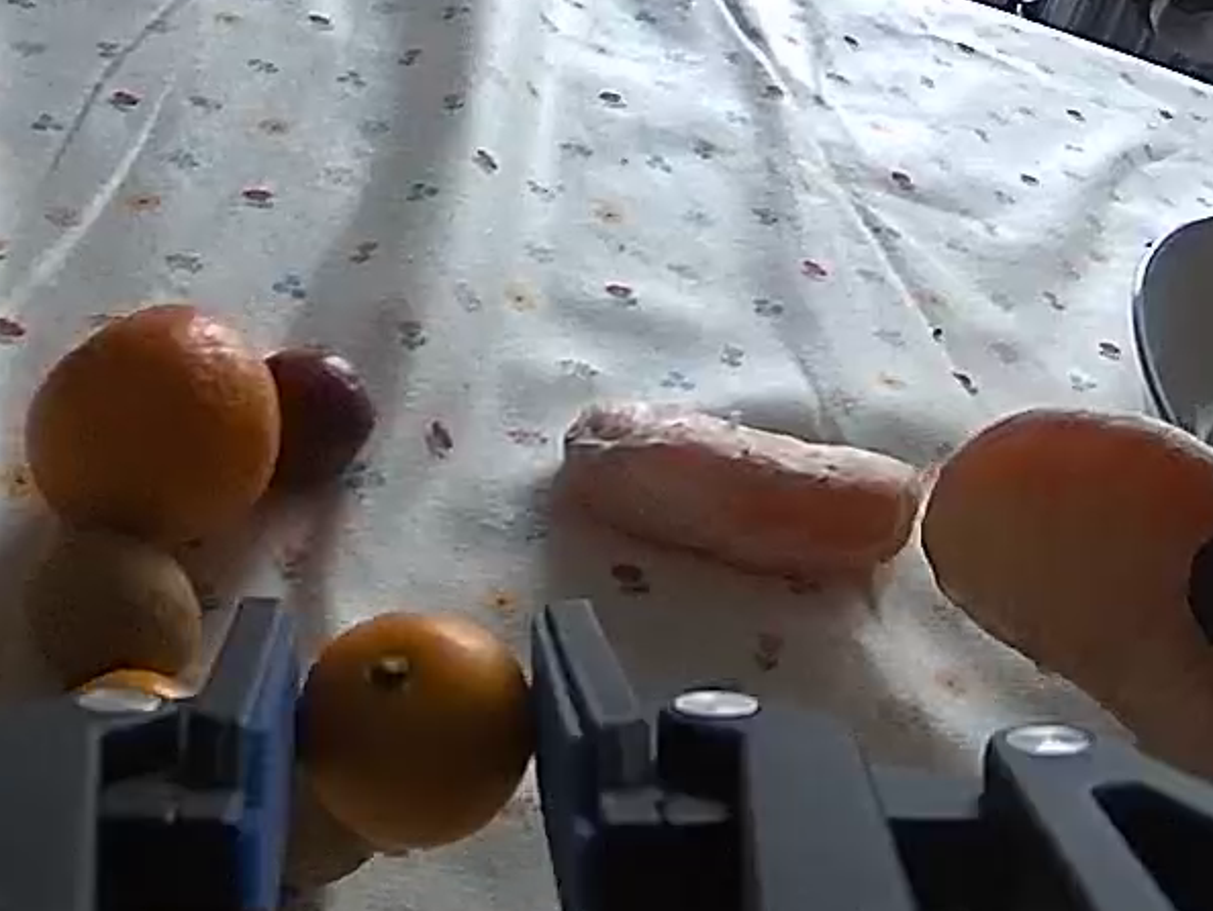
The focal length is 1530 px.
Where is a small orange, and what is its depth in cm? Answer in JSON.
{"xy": [160, 411], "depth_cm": 23.4}
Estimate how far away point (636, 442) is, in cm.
28.4
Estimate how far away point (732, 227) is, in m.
0.382
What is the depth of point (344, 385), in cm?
27.1
